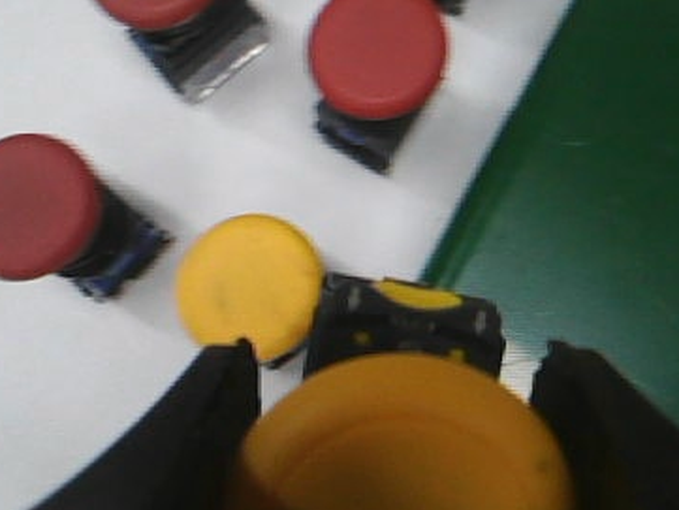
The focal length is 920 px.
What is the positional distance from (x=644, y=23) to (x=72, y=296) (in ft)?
0.662

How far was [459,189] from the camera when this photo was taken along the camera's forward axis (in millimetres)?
310

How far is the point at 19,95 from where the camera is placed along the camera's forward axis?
0.325 m

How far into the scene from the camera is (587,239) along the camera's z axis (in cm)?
23.8

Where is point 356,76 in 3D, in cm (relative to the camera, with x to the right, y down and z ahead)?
(0.4, -4.7, 24.0)

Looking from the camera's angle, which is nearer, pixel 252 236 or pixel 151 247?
pixel 252 236

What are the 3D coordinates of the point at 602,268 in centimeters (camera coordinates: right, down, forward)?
(6.8, 0.3, 23.6)

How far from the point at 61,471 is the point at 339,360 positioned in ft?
0.683

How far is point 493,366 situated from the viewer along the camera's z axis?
133 millimetres

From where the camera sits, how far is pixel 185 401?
0.351 feet

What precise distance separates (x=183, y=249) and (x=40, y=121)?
67 millimetres

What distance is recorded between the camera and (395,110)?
24.1 centimetres

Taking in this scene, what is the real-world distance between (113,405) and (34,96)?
10.9 cm

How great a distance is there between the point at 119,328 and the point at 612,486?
0.242 m

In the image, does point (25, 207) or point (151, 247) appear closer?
point (25, 207)

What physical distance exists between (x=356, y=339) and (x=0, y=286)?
0.716 feet

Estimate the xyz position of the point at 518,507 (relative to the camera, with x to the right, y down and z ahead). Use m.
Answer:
(0.019, 0.026, 0.096)

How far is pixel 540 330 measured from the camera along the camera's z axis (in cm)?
23.6

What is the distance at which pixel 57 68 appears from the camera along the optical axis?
325 millimetres

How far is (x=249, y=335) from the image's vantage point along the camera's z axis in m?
0.237

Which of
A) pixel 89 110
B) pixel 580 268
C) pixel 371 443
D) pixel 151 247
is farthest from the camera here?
pixel 89 110

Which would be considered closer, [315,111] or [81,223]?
[81,223]

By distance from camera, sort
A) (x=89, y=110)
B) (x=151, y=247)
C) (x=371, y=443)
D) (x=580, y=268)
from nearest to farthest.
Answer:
(x=371, y=443), (x=580, y=268), (x=151, y=247), (x=89, y=110)
